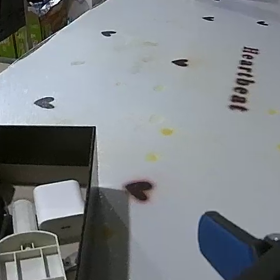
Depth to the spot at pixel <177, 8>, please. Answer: Approx. 80.8 centimeters
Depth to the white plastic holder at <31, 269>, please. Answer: Approx. 26.1 centimeters
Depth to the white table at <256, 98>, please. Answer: Approx. 50.6 centimeters
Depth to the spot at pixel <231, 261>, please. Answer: Approx. 10.6 centimeters
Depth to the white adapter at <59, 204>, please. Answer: Approx. 30.1 centimeters
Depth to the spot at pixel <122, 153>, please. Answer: Approx. 40.6 centimeters
